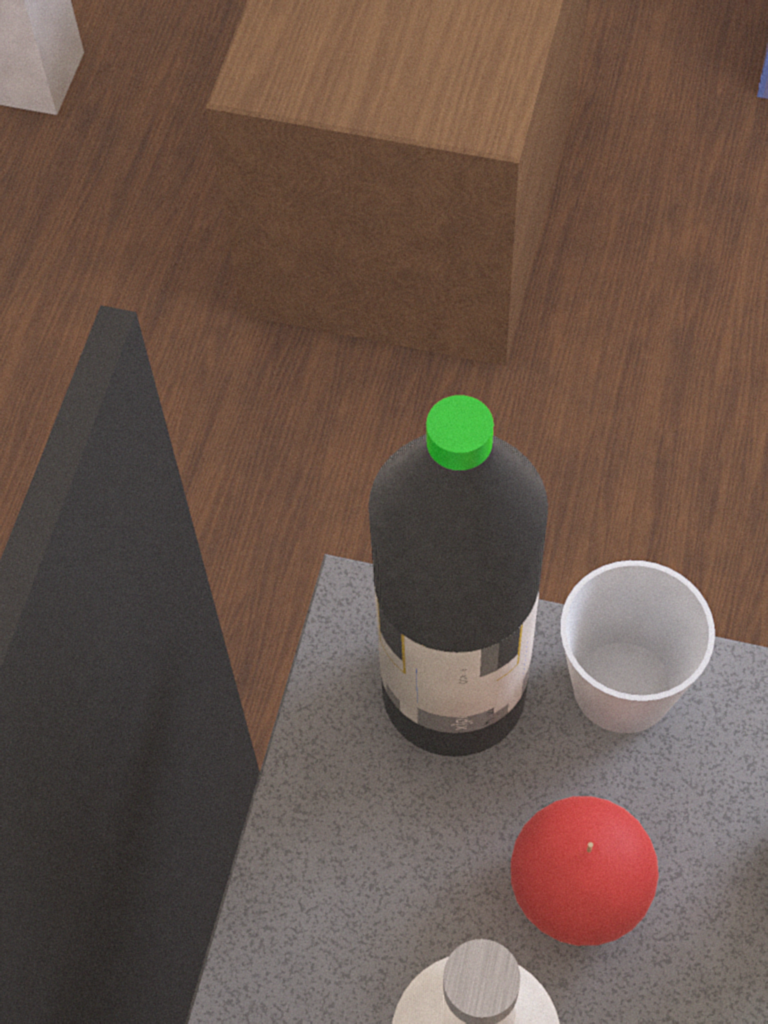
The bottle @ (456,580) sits 0.82m from the camera.
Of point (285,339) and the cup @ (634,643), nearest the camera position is the cup @ (634,643).
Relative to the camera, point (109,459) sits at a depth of 0.92m.
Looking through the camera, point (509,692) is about 0.97m away.
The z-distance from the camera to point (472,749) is 1.02m.
